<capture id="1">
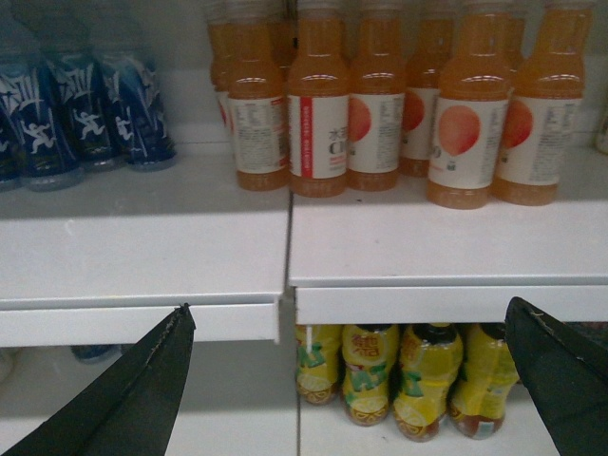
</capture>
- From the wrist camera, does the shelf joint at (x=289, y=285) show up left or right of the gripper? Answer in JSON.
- {"result": "left"}
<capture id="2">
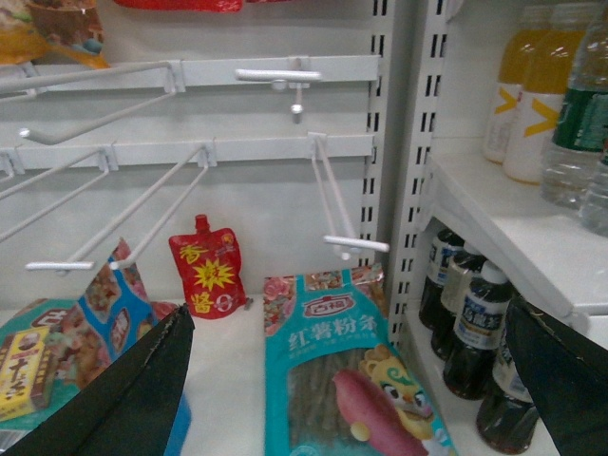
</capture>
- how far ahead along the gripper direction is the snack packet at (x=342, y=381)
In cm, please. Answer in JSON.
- {"result_cm": 21.9}
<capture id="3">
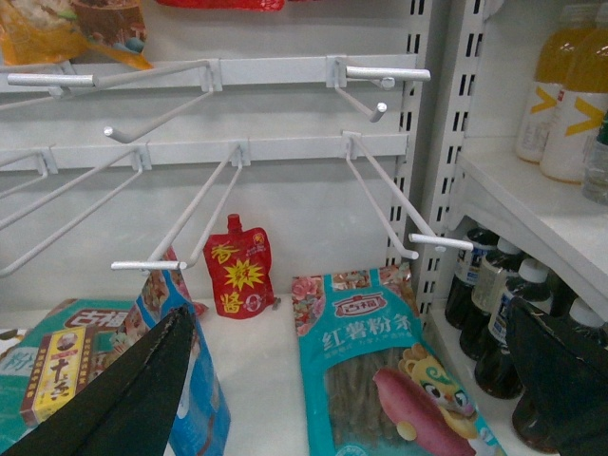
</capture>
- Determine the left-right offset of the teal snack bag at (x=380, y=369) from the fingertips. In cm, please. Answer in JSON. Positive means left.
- {"left_cm": -7.4}
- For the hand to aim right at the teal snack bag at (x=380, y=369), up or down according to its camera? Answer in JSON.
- {"result": "down"}
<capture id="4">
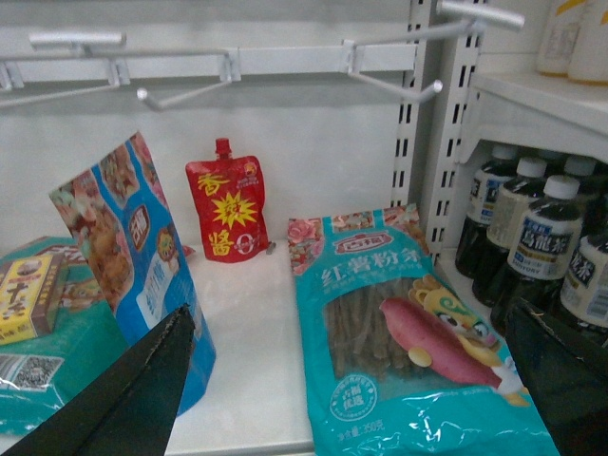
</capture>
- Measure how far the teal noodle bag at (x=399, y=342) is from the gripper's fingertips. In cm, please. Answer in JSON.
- {"result_cm": 27.1}
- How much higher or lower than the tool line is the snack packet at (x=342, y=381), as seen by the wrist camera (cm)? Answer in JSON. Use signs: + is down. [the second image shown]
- {"down_cm": 29.8}
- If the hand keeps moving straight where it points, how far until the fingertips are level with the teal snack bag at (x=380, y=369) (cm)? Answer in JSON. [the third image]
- {"result_cm": 23.4}
